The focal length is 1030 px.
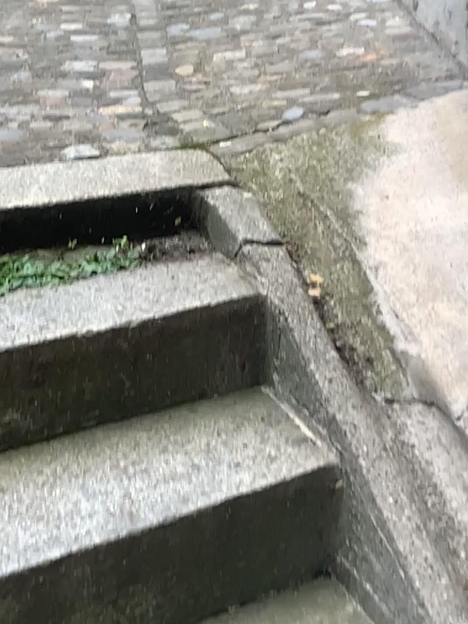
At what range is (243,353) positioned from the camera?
1.81m

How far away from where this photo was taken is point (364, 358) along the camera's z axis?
1.74 meters

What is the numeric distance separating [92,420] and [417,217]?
764 millimetres

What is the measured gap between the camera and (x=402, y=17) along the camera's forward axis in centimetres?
332

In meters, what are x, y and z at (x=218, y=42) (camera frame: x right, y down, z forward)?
(-0.05, -0.84, 3.19)

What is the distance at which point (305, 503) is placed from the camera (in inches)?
60.3

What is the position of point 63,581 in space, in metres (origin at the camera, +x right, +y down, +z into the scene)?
(-0.22, 0.35, 1.33)

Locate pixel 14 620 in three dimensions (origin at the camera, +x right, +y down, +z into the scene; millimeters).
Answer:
(-278, 390, 1299)

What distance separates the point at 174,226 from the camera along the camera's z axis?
210 cm

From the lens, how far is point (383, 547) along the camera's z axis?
141cm

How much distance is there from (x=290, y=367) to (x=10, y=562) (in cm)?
62

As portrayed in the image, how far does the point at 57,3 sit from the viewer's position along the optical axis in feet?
12.6

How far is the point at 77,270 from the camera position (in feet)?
6.08

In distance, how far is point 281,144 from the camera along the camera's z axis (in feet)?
7.75
